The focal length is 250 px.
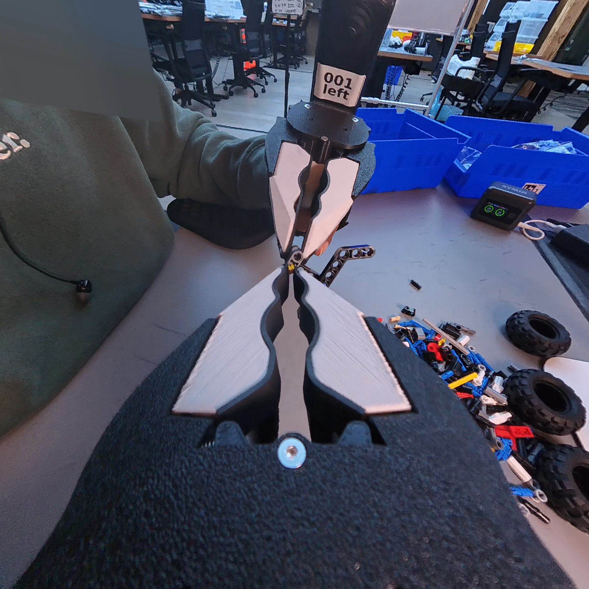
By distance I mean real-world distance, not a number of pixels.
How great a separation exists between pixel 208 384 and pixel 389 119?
28.98 inches

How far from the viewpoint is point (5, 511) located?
165mm

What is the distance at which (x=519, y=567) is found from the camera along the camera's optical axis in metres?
0.04

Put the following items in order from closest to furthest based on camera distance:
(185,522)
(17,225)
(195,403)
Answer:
(185,522) → (195,403) → (17,225)

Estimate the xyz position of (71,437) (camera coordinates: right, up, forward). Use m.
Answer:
(-0.177, -0.113, 0.195)

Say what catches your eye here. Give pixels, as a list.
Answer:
- thin yellow axle (290, 267)

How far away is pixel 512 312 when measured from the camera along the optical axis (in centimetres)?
31.8

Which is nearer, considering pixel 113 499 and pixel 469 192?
pixel 113 499

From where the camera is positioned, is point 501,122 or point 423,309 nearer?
point 423,309

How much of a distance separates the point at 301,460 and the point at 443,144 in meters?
0.59

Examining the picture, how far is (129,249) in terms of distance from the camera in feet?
0.92

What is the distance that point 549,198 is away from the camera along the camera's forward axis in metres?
0.52

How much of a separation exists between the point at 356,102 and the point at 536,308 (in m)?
0.34

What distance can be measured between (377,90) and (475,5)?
3.73 m

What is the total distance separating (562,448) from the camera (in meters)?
0.19

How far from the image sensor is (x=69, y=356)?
0.22 meters

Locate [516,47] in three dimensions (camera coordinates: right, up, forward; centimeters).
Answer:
(323.3, 360.0, 360.0)

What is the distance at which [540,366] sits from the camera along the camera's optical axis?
0.27 m
